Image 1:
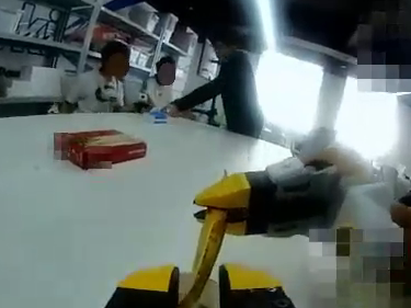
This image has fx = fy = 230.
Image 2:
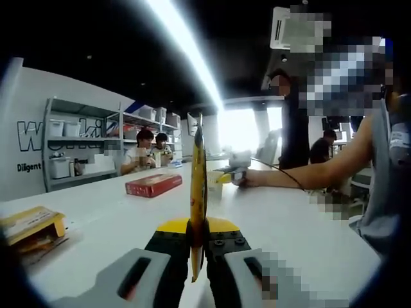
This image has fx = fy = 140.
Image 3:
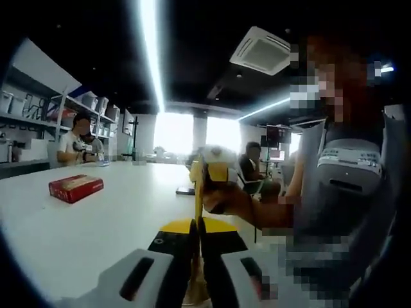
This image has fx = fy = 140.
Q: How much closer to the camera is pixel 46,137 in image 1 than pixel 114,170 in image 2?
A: 1383 millimeters
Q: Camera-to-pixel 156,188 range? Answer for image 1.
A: about 505 millimeters
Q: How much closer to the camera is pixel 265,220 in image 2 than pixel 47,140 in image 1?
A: 372 millimeters
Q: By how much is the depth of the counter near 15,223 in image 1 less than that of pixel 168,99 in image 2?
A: 4090 millimeters
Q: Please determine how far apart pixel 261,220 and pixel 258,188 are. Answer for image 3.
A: about 1792 millimeters
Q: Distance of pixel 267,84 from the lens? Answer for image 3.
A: about 2859 millimeters
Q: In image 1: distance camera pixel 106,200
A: about 399 millimeters
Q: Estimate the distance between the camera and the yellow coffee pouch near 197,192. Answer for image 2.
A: about 100 millimeters
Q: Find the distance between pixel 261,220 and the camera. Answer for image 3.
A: about 296 millimeters
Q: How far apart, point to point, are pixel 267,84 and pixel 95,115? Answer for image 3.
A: about 4379 millimeters
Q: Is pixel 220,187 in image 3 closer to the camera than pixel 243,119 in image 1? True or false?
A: true
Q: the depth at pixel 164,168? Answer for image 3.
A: about 1392 millimeters
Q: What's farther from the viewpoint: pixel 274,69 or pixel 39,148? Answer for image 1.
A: pixel 274,69
